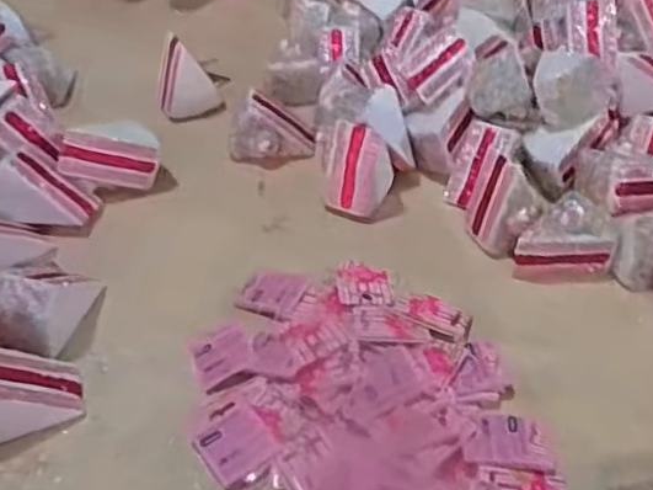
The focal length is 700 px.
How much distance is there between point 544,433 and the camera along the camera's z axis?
51.1 cm

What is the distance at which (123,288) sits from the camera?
63.7 cm

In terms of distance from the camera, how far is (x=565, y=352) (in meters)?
0.59

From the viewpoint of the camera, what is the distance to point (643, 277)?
1.980 ft

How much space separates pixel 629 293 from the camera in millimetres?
618

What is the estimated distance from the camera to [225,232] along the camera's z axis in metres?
0.68

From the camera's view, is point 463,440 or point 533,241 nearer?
point 463,440

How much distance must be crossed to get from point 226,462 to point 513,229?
12.15 inches

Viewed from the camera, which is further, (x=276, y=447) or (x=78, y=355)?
(x=78, y=355)

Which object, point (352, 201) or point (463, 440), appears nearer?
point (463, 440)

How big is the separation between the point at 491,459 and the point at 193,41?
0.68 metres

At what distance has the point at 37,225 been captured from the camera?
0.70m

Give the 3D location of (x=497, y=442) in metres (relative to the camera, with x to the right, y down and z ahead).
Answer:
(0.122, 0.140, 0.492)

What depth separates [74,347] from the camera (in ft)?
1.97

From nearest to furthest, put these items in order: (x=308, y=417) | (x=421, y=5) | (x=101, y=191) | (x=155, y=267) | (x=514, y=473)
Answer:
(x=514, y=473) < (x=308, y=417) < (x=155, y=267) < (x=101, y=191) < (x=421, y=5)

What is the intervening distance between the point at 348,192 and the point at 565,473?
324mm

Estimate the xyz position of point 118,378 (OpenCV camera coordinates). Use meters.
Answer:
(-0.161, 0.104, 0.570)

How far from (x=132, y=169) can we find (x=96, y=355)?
0.705ft

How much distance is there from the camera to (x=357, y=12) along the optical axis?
2.996 feet

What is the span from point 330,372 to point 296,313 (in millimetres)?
72

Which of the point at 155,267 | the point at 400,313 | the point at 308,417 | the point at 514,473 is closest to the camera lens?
the point at 514,473

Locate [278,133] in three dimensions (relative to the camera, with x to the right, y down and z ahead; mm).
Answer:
(-50, -119, 750)

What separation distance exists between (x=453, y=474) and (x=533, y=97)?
38.2cm
